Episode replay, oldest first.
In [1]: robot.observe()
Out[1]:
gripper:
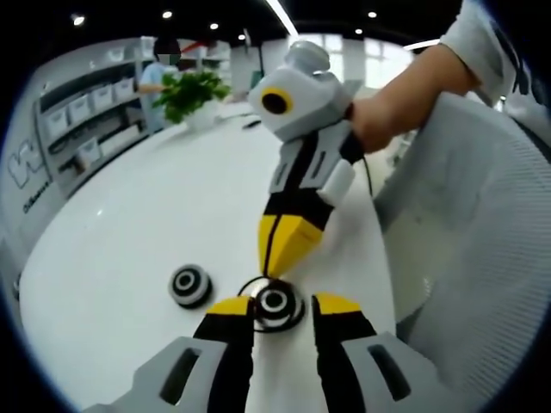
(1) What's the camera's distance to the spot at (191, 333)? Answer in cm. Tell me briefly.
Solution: 12.0cm, roughly.
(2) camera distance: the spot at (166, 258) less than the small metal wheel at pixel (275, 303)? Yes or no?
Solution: No.
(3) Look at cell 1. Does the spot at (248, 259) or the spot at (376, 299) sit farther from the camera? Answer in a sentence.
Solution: My answer is the spot at (248, 259).
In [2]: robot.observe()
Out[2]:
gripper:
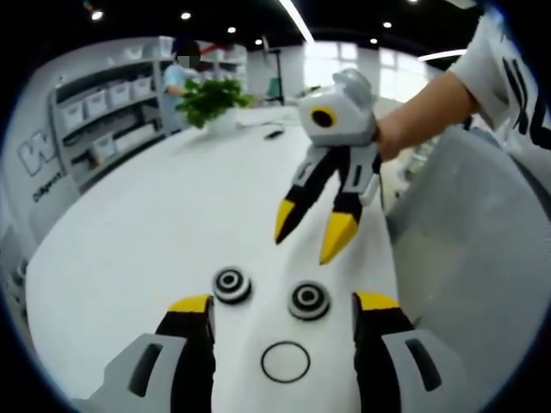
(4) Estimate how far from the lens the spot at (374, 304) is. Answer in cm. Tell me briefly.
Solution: Somewhere near 8.4cm.
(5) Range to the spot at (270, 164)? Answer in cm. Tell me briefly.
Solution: 44.9cm.
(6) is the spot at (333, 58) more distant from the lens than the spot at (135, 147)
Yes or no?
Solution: Yes.
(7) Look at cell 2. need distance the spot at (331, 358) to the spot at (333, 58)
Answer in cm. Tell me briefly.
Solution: ~505.7cm
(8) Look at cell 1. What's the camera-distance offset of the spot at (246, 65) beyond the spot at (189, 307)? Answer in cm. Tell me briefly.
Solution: by 329.9cm
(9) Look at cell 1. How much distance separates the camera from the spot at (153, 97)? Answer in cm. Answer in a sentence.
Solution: The camera is 138.3cm from the spot at (153, 97).
